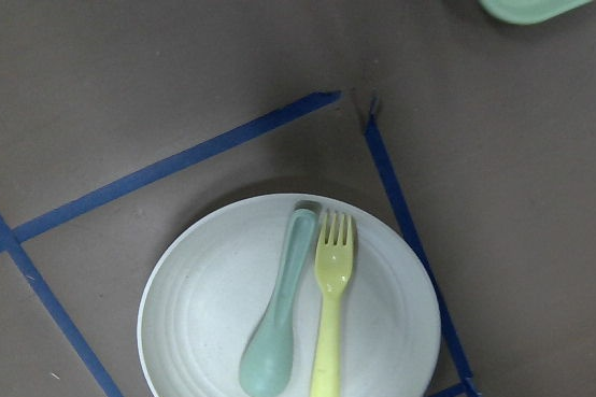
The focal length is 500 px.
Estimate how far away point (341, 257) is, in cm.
30.2
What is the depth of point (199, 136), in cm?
28.3
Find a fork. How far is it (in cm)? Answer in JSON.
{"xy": [335, 241], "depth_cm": 30.4}
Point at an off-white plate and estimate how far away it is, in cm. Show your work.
Pixel: (209, 289)
Edge pixels: (138, 330), (439, 330)
Size in the image = 439 - 138 = 301 px
Real size: about 19.8 cm
Depth = focal length * real size / size in the image = 500 * 19.8 / 301 = 32.9 cm
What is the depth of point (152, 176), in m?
0.286
